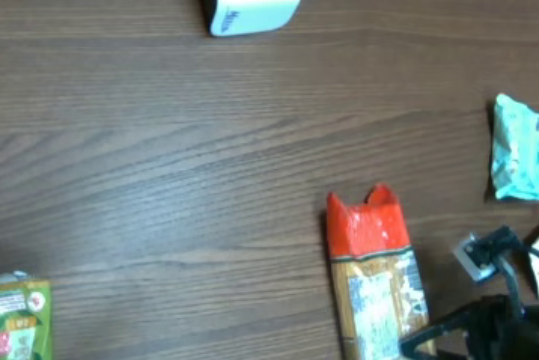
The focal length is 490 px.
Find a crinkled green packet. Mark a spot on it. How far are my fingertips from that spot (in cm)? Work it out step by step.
Where the fingertips would meet: pixel (226, 347), depth ~ 9.5 cm
Crinkled green packet: pixel (524, 164), depth ~ 56.2 cm
Forward = object depth - fingertip depth = 56.2 - 9.5 = 46.7 cm
Right of the fingertips ~ 34.0 cm
Down from the fingertips ~ -4.5 cm
Distance = sqrt(forward**2 + right**2 + down**2) = sqrt(46.7**2 + 34.0**2 + (-4.5)**2) = 57.9 cm
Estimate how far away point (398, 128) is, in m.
0.55
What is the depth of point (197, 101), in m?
0.48
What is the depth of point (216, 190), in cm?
47.0
